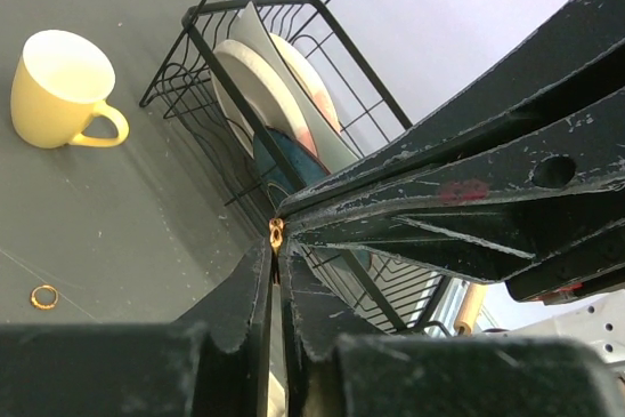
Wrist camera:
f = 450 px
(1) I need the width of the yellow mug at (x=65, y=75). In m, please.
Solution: 0.089
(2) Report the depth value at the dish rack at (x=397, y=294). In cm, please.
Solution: 72.9
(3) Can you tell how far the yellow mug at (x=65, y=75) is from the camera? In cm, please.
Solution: 41.8
